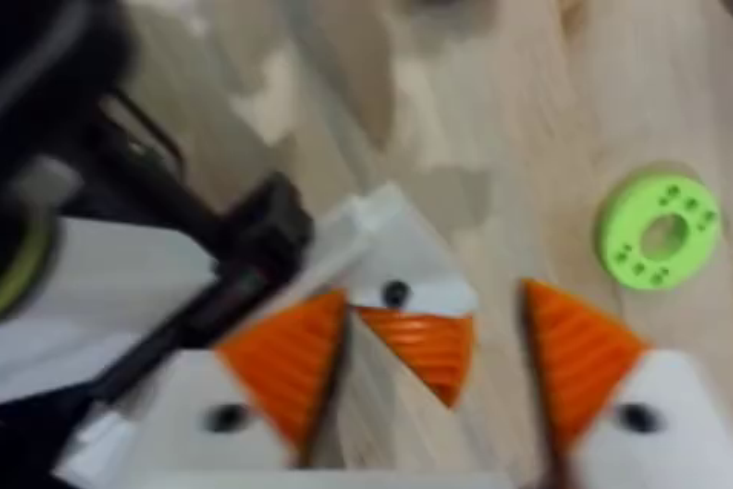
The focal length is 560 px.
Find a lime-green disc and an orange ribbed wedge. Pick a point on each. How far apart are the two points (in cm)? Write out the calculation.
Lime-green disc: at (664, 200), depth: about 39.2 cm
Orange ribbed wedge: at (430, 339), depth: about 22.3 cm
Difference across the image: about 18.4 cm
Depth difference = 39.2 - 22.3 = 16.9 cm
Straight-line distance = sqrt(difference across the image^2 + depth difference^2) = sqrt(18.4^2 + 16.9^2) = 25.0 cm
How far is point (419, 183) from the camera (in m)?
0.378
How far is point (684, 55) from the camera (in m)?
0.370
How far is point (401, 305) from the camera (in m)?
0.207
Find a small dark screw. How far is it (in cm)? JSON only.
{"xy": [396, 288], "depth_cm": 20.7}
